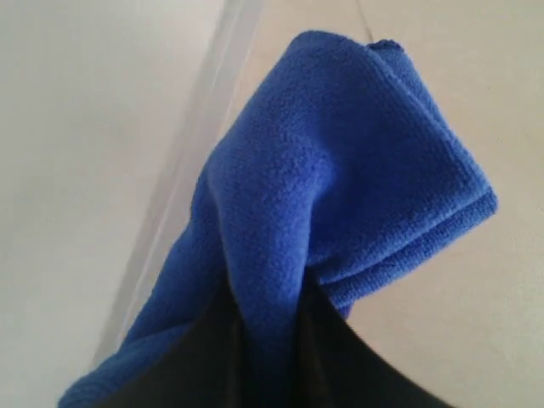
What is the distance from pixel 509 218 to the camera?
0.206 metres

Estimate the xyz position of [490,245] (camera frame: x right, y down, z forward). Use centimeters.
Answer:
(10.6, 2.8, 20.3)

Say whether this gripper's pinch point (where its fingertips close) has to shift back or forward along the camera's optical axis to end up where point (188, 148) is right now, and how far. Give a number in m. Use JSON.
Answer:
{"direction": "forward", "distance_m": 0.055}

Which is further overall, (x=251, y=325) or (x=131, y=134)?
(x=131, y=134)

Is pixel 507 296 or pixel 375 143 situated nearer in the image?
pixel 375 143

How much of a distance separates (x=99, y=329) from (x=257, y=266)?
9.7 cm

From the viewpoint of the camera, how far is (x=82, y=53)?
169 mm

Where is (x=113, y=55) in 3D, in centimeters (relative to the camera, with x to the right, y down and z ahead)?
(-6.4, -5.4, 17.2)

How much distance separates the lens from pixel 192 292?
0.111m

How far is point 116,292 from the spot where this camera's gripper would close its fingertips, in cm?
7.7

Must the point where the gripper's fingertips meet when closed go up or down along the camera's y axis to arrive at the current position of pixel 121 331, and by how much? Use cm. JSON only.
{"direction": "down", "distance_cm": 2.5}

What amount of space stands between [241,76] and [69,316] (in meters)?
0.119

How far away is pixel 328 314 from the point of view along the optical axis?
90mm

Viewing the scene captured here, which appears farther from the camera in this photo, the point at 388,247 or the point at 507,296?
the point at 507,296

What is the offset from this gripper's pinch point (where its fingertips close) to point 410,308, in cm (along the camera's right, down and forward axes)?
(6.4, 2.4, 7.4)

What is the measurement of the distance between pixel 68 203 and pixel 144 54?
0.221ft

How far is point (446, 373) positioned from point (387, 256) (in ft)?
0.378

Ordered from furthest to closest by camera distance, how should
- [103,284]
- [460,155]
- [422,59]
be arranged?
[422,59]
[103,284]
[460,155]

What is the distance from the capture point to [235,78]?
180 millimetres

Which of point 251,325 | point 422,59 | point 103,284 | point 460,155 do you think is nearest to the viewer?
point 251,325

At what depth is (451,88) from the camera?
0.667 feet

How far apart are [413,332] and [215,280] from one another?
4.82 inches

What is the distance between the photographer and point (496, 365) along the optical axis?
0.662 feet

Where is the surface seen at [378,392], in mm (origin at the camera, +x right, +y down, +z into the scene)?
(16, 30, 62)

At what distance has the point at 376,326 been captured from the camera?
7.49 inches

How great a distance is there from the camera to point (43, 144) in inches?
6.48

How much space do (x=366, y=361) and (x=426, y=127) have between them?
0.065m
